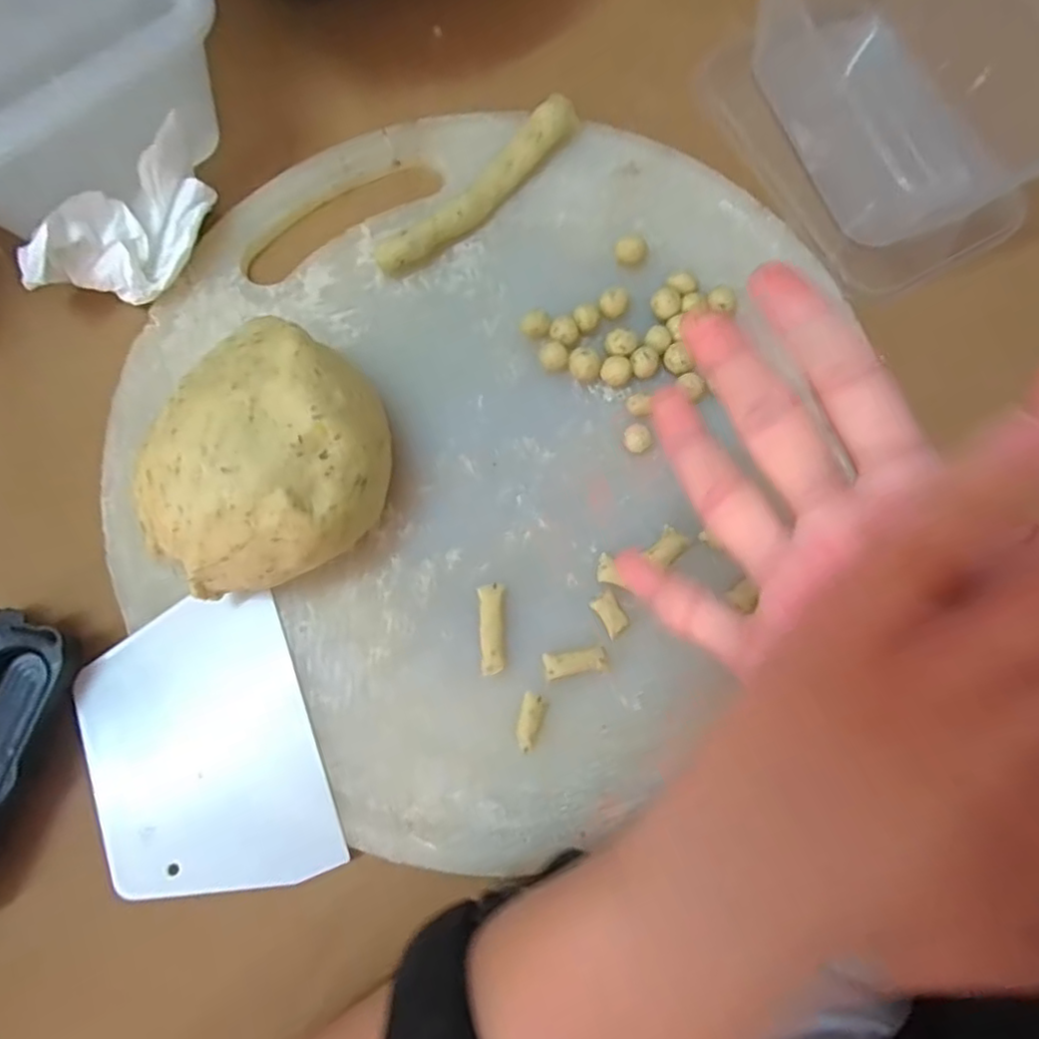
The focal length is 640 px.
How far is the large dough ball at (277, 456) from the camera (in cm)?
24.9
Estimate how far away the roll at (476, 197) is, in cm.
30.9
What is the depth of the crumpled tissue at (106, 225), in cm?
28.7
